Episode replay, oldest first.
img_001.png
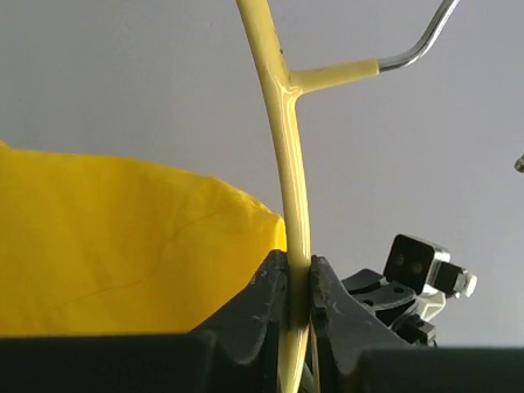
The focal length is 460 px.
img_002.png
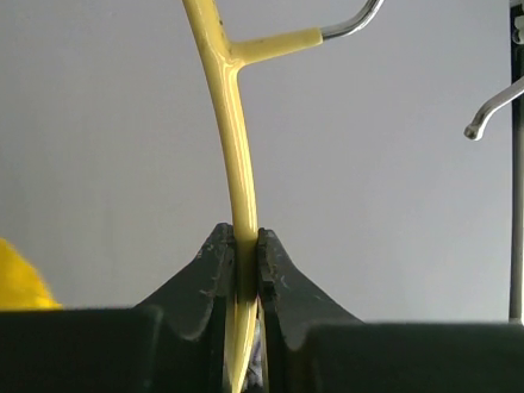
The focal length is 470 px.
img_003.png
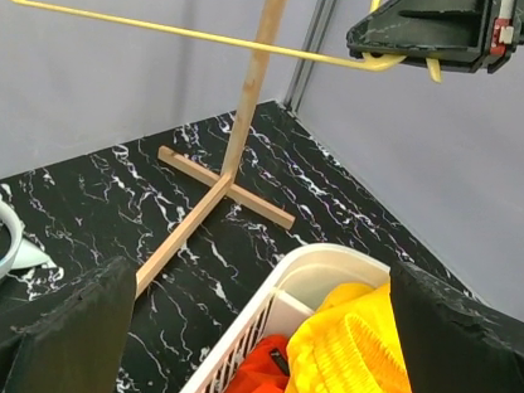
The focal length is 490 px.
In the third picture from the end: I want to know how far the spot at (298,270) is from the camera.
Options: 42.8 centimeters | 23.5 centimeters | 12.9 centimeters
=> 12.9 centimeters
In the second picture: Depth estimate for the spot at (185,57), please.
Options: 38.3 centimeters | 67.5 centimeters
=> 67.5 centimeters
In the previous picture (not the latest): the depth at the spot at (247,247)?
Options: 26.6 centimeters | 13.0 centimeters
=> 13.0 centimeters
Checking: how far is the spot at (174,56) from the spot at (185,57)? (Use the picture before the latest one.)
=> 1.6 centimeters
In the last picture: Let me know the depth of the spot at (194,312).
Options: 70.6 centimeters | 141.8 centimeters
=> 70.6 centimeters
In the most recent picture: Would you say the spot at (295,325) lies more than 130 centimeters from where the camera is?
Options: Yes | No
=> No
